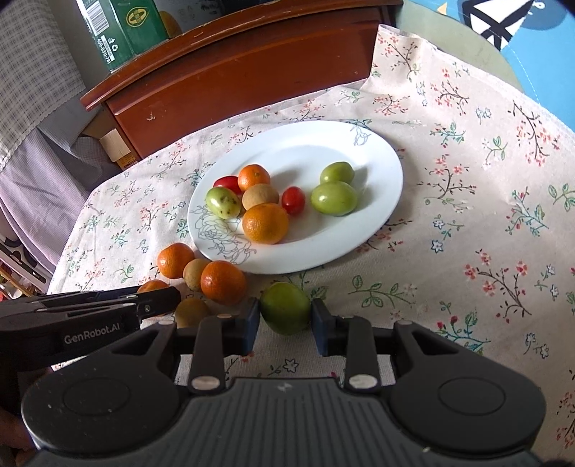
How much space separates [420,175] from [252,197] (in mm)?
155

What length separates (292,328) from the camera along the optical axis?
0.442ft

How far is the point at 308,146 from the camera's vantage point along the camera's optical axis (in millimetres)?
283

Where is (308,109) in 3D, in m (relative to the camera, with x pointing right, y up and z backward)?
(0.035, 0.188, -0.349)

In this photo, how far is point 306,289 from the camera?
0.183m

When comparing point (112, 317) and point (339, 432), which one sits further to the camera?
point (112, 317)

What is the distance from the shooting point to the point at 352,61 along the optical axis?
12.32 inches

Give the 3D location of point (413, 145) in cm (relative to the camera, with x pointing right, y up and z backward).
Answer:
(13.7, 10.1, -24.6)

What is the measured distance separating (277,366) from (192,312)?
0.224 ft

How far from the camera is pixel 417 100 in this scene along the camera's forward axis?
0.280 metres

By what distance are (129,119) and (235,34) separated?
0.702 feet

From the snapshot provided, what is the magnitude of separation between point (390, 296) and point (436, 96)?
0.241 metres

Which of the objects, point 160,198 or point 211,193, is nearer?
point 211,193

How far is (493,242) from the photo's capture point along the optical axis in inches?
6.12

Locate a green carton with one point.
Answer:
(122,25)

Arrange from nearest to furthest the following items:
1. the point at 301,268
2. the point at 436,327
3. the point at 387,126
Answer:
the point at 436,327
the point at 301,268
the point at 387,126

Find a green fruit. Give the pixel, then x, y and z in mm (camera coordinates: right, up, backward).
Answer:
[285,306], at (1, -33, -134)

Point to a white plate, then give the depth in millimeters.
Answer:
(377,143), 240 millimeters

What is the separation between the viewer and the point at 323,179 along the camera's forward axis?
0.723 ft

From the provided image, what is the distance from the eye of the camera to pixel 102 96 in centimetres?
29.2
